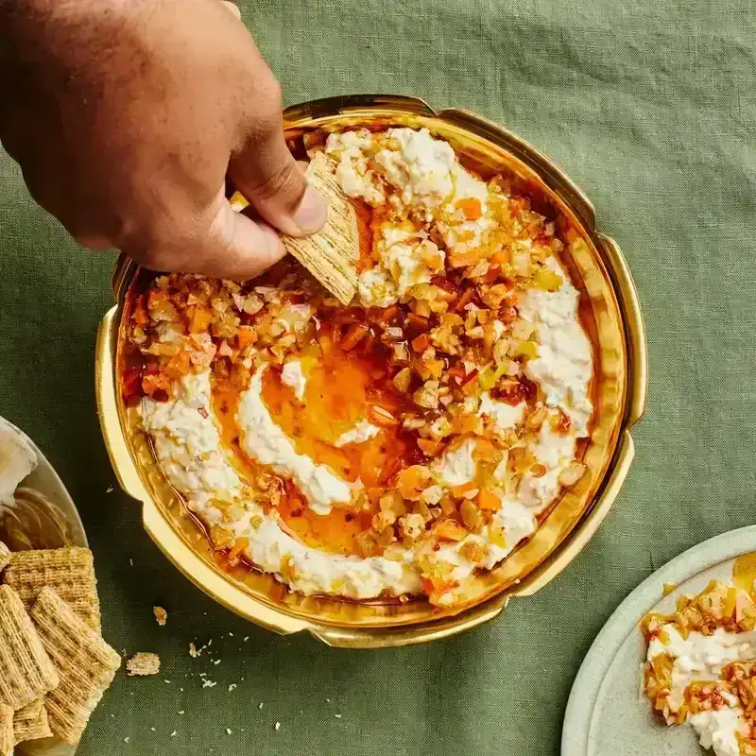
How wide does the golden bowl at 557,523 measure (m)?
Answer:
0.242m
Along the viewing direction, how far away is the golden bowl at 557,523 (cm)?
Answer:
56.4cm
